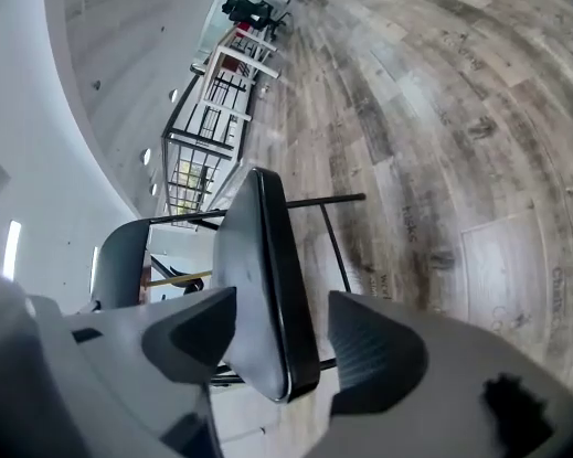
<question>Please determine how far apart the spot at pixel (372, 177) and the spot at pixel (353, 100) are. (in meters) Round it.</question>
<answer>0.38</answer>
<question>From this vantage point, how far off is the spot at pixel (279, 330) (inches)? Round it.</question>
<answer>7</answer>
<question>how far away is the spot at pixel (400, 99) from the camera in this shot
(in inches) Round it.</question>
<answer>16</answer>
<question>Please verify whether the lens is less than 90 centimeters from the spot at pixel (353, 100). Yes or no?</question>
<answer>Yes.</answer>
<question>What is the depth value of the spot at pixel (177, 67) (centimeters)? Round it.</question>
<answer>362</answer>
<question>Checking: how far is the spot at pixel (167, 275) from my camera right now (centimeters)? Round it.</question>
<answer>135</answer>
